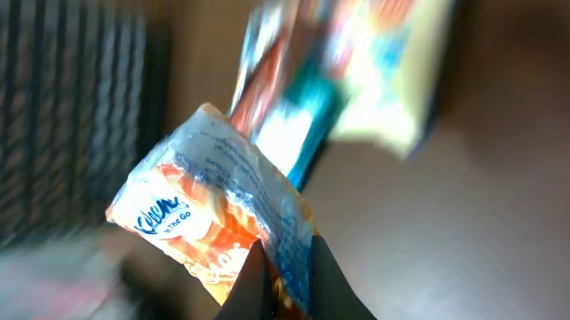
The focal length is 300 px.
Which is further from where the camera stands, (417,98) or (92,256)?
(92,256)

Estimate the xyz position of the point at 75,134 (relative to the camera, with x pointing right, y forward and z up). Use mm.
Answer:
(-285, 402, 35)

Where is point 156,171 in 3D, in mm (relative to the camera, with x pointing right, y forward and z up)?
(-34, 78, -3)

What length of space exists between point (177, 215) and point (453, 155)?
20.4 centimetres

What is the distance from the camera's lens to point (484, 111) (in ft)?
0.679

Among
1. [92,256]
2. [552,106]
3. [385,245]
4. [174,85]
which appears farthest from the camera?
[92,256]

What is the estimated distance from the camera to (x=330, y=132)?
0.257 meters

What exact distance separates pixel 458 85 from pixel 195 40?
36.3 cm

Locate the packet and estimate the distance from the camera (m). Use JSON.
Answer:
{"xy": [211, 213], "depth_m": 0.080}

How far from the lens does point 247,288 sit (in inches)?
2.61

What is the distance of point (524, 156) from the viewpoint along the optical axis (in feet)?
0.628

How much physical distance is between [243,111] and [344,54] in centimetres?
9.8

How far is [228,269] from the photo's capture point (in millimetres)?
90

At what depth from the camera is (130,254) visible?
53.4 centimetres

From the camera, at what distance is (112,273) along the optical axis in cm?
56.6

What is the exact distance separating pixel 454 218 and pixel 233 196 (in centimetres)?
19.3

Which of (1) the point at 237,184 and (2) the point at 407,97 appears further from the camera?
(2) the point at 407,97

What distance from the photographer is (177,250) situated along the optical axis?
0.289ft
